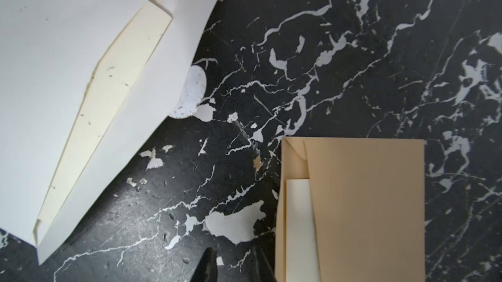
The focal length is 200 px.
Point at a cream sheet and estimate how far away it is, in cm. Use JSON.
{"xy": [301, 241], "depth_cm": 13.3}
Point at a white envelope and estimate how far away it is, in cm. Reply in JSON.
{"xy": [32, 85], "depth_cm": 11.6}
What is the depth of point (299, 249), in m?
0.133
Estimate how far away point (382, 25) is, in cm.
14.9
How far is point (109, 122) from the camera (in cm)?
12.2
